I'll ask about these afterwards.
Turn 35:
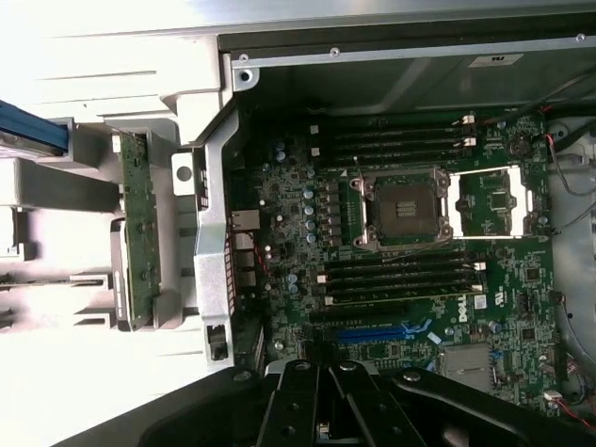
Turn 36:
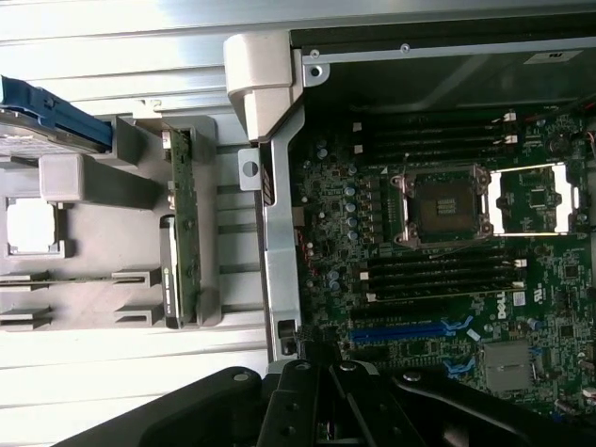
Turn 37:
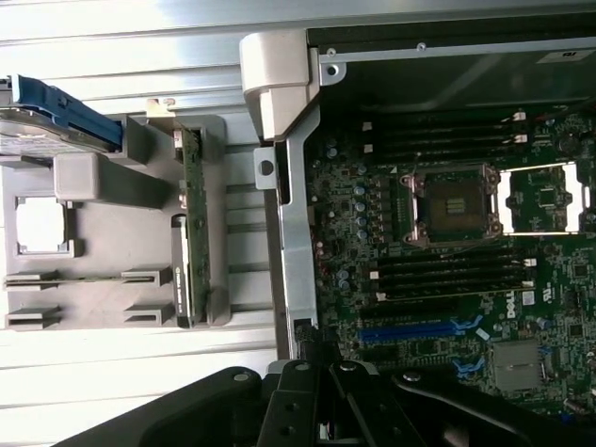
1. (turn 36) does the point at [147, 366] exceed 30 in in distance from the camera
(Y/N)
N
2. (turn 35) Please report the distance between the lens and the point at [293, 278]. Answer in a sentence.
Seen from the camera, the point at [293, 278] lies at a depth of 13.6 in.
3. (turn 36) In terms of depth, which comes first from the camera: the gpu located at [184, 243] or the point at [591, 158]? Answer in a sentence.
Of the gpu located at [184, 243] and the point at [591, 158], the shallower in depth is the gpu located at [184, 243].
